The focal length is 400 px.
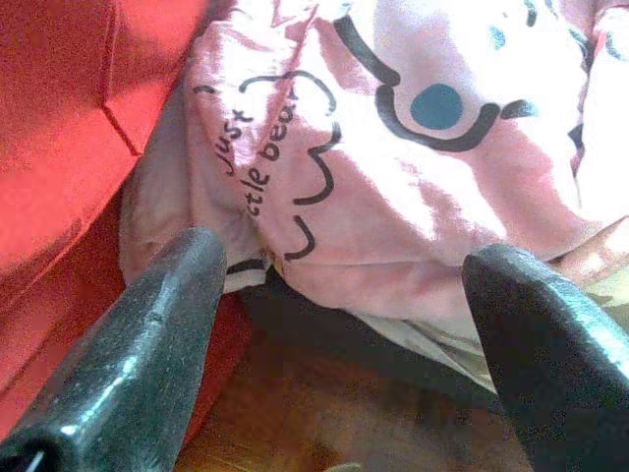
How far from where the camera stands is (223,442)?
0.538 metres

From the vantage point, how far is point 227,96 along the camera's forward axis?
24.2cm

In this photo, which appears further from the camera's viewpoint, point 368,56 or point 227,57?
point 227,57

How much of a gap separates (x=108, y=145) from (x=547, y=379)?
0.252 meters

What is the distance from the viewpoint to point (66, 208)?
221 millimetres

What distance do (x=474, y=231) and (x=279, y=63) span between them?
0.148m

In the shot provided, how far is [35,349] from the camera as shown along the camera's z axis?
0.929 feet

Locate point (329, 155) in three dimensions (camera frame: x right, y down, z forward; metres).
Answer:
(0.009, -0.042, 0.210)

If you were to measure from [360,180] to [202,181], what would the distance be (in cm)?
11.7

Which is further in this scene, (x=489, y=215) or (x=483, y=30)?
(x=483, y=30)

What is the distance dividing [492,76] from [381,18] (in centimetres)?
6.7

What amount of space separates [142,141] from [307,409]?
0.435 metres

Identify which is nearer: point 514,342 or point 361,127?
point 514,342

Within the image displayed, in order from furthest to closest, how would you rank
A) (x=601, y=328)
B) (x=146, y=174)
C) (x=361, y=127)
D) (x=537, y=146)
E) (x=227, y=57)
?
(x=146, y=174) → (x=227, y=57) → (x=361, y=127) → (x=537, y=146) → (x=601, y=328)

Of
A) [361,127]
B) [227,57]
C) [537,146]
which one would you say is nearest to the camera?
[537,146]

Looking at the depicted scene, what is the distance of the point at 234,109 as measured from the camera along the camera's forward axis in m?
0.238

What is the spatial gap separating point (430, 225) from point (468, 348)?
0.173m

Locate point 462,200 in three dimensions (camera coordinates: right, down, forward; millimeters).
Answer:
(70, -16, 184)

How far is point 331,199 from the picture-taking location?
0.211m

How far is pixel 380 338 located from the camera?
15.14 inches

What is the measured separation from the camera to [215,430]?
0.545m

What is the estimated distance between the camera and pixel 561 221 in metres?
0.173

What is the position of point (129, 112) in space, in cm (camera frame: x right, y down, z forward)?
(-11.4, -7.6, 24.5)
